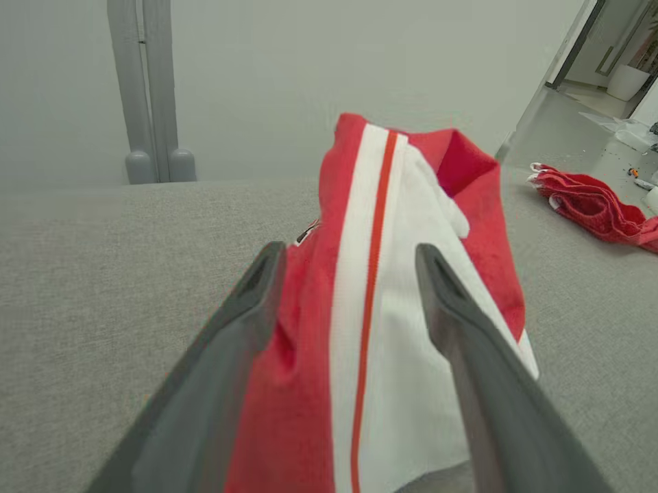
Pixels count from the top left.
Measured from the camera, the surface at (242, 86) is 564 mm away.
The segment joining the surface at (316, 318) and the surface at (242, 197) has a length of 231 mm.
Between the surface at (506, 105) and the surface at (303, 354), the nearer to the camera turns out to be the surface at (303, 354).
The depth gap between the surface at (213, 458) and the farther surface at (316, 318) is 38 mm.
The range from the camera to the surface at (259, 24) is 511 mm.
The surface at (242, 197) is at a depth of 309 mm.
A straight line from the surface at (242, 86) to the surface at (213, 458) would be 604 mm long.
